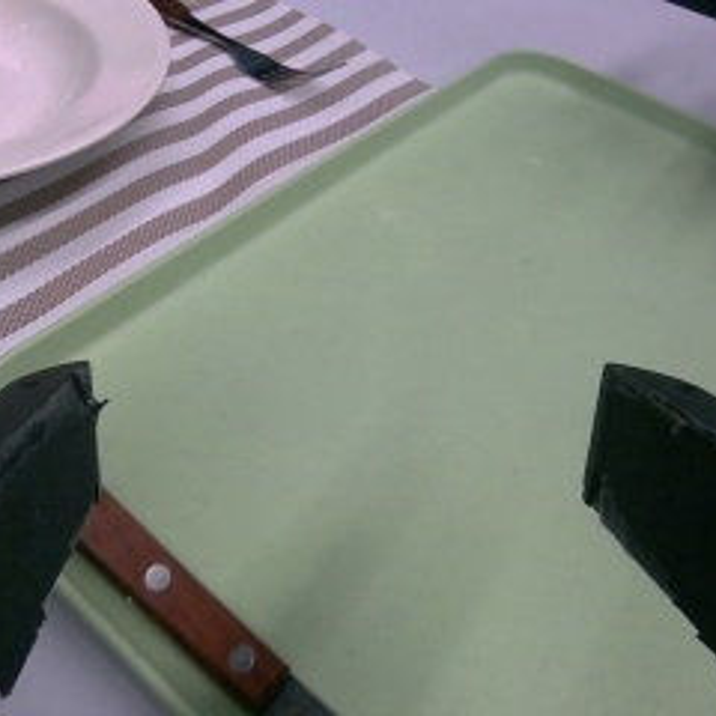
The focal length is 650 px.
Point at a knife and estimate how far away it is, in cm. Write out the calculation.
Position in the image: (177, 595)
Edges: (178, 642), (217, 601)
Apparent span = √((217 − 178)² + (642 − 601)²) = 57 px
Physical span ≈ 1.3 cm
Depth = focal length × physical span / apparent span = 650 × 1.3 / 57 = 14.8 cm
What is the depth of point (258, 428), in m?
0.202
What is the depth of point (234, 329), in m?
0.224
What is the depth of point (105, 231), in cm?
24.9
